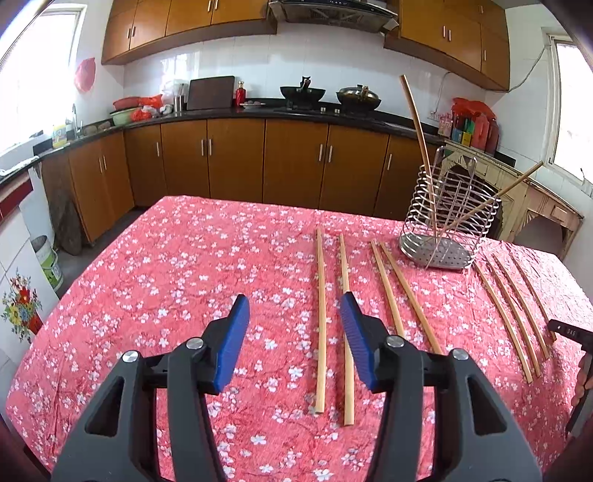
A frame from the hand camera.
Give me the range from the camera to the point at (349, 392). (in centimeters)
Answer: The camera is 14.7 centimeters from the point at (349, 392).
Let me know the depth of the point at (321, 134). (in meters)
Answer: Looks like 1.240 meters.
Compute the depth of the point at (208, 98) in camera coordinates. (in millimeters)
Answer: About 1539 millimeters from the camera.
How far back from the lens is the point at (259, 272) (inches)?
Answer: It's roughly 10.5 inches from the lens.
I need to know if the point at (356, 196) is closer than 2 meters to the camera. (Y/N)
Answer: Y
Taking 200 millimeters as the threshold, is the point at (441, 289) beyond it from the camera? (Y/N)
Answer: Y
